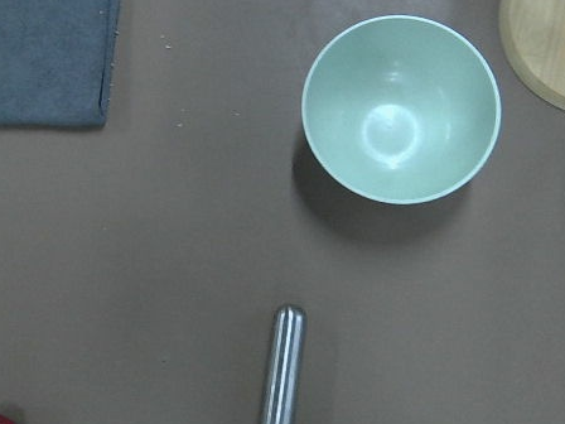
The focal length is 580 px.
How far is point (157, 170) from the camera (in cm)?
46.2
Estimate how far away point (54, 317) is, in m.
0.448
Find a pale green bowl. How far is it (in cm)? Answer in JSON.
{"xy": [401, 104], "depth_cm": 45.0}
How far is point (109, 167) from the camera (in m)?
0.465
